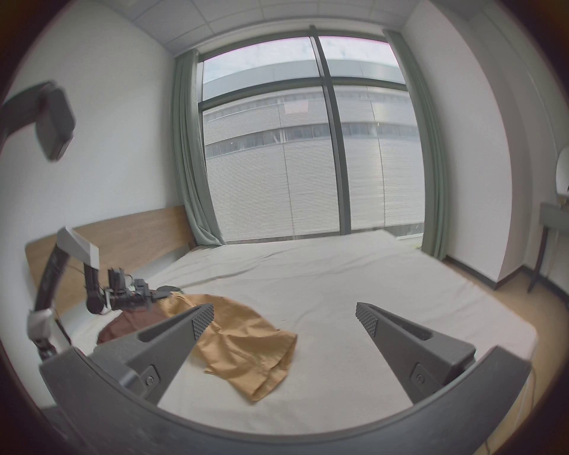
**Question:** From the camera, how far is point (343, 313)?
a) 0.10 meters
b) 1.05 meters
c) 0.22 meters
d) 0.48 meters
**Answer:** d

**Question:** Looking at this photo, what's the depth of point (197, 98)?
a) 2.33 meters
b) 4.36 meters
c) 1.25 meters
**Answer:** c

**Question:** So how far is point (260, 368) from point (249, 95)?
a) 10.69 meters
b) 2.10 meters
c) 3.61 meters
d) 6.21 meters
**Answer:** b

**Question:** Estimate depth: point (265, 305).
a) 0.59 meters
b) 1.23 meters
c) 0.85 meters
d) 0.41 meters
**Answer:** a

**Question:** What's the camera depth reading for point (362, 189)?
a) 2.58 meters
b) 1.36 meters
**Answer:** b

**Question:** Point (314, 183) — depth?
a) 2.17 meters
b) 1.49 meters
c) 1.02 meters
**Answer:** b

